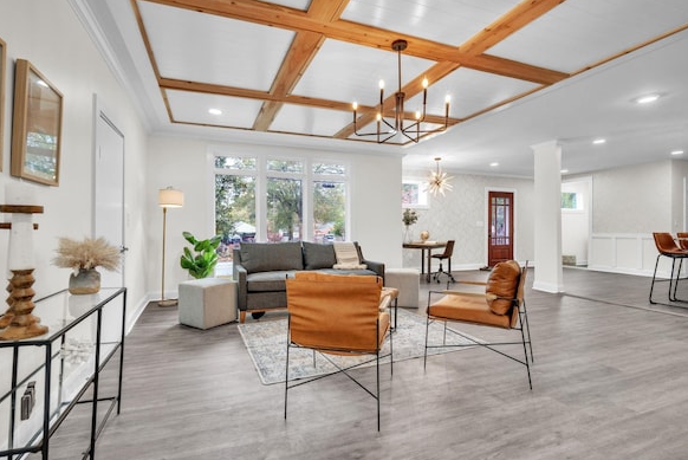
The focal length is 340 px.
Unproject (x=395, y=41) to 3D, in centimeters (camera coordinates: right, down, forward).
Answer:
(41, -151, 276)

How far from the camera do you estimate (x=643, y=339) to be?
11.5 feet

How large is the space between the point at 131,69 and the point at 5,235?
7.94 ft

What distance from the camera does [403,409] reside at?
6.94ft

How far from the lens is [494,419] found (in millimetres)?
2024

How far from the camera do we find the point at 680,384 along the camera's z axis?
252 centimetres

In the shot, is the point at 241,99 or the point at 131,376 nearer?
the point at 131,376

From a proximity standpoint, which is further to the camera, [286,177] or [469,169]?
[469,169]

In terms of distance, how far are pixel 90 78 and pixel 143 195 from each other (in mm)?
2637

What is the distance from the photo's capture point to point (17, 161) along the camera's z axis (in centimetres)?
151

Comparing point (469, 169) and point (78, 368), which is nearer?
point (78, 368)

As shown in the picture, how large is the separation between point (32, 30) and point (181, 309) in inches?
115

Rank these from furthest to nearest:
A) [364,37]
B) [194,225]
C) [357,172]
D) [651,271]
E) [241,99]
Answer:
[651,271]
[357,172]
[194,225]
[241,99]
[364,37]

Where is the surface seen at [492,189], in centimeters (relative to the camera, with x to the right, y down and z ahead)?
(398, -109, 935)

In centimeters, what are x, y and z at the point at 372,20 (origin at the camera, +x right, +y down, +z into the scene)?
(21, -155, 254)

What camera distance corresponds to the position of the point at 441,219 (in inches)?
346

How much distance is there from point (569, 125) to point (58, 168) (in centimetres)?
600

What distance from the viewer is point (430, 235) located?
868 centimetres

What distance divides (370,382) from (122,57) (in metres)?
3.46

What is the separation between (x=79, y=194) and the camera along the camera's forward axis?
2335mm

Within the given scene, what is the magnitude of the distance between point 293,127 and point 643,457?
492 cm

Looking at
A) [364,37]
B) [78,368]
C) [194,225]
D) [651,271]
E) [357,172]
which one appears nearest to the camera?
[78,368]

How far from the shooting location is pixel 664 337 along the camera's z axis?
3595mm
